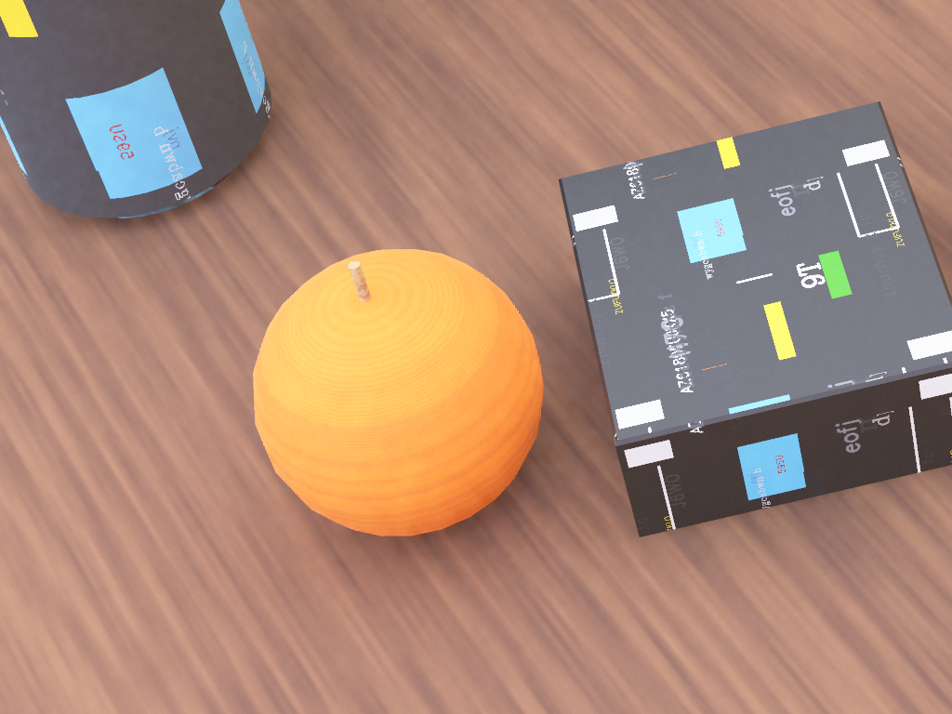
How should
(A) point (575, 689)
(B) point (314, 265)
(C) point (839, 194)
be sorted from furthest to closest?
(B) point (314, 265) → (C) point (839, 194) → (A) point (575, 689)

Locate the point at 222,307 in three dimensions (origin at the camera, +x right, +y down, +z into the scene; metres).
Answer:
(-0.063, -0.012, 0.640)

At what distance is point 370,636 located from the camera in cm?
55.7

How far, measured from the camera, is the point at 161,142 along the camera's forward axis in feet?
2.127

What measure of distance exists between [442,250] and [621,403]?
0.107 meters

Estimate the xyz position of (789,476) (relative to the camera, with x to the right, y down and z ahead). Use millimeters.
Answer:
(67, 26, 551)

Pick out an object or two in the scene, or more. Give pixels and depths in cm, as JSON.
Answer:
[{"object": "box", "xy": [764, 318], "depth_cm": 55.3}]

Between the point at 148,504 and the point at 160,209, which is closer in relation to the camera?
the point at 148,504

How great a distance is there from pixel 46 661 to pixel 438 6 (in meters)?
0.229

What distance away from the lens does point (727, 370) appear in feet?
1.787

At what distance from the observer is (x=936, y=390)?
0.537 m

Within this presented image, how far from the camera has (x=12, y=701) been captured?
1.857 feet

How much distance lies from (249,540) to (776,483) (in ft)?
0.398

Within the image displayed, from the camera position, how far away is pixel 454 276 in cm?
55.1

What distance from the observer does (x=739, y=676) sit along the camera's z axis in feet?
1.735

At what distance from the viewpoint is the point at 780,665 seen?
528mm

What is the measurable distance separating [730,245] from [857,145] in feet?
0.133

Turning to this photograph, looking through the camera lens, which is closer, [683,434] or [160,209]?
[683,434]
